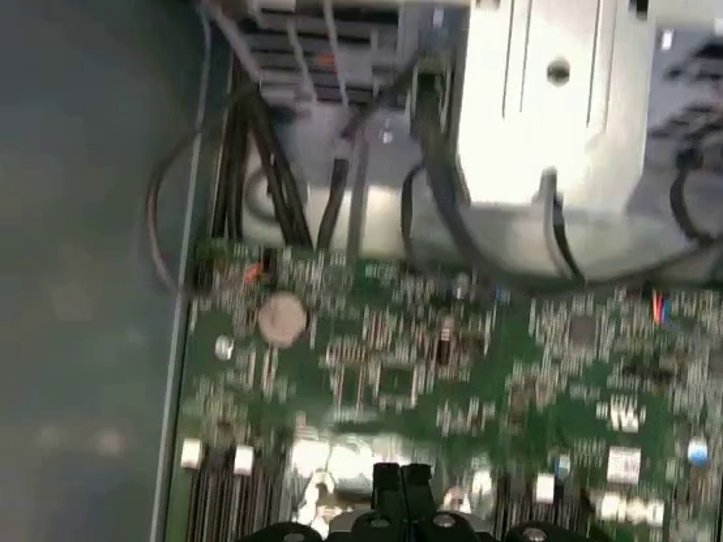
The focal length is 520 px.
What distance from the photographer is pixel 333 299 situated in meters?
0.214

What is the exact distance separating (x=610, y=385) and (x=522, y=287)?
0.058 metres

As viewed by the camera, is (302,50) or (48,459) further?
(302,50)

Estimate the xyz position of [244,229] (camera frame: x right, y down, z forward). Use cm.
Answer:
(-5.2, -1.9, 23.3)

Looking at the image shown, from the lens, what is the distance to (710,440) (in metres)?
0.204

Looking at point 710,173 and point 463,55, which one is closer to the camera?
point 463,55

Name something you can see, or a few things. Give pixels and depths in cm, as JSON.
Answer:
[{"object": "motherboard", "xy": [389, 359], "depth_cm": 21.2}]

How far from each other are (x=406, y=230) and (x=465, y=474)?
10.4 cm

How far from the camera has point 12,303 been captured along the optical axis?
0.361 ft

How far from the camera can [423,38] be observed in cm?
15.7

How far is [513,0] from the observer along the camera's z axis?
0.441 ft

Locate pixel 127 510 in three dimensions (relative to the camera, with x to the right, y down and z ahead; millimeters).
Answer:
(-83, 85, 182)

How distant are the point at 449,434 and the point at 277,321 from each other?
8.4 cm

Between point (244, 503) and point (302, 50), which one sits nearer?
point (302, 50)

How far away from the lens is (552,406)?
0.682ft

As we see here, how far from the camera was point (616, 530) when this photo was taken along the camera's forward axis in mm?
200

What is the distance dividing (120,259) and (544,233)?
0.549ft

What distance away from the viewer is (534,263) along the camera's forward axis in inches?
8.80
